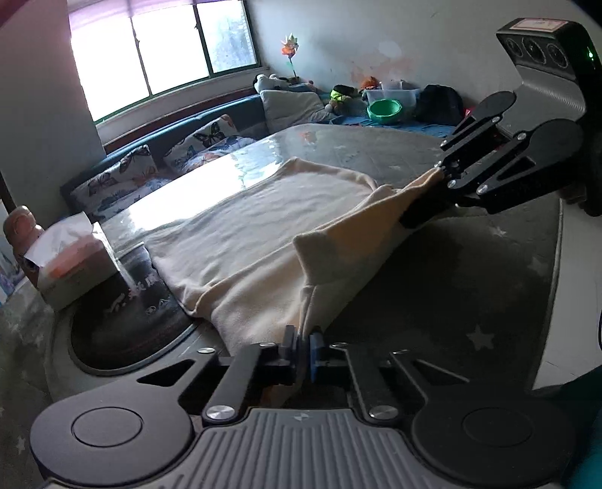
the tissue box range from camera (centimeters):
26.6
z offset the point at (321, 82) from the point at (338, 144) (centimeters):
179.9
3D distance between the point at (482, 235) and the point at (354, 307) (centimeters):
15.7
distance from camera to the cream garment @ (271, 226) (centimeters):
31.6
